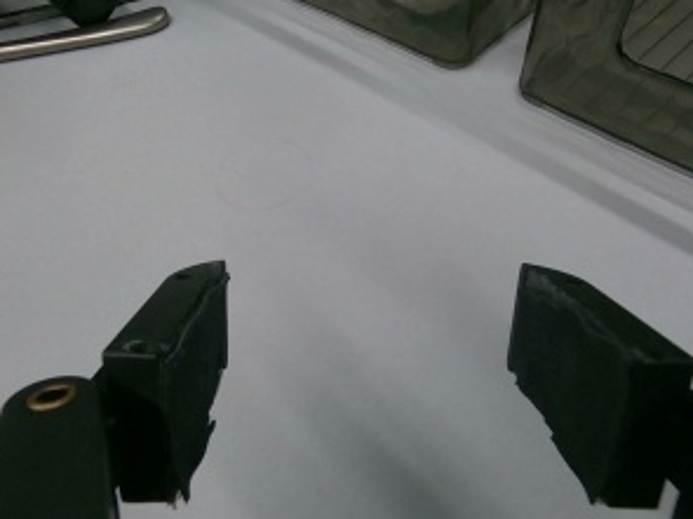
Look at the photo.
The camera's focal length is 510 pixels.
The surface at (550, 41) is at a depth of 19.0 centimetres.
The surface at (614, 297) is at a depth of 15.9 centimetres.
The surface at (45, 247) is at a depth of 19.0 centimetres.
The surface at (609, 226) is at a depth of 17.3 centimetres.
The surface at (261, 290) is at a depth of 17.1 centimetres.
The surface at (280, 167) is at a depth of 20.3 centimetres.
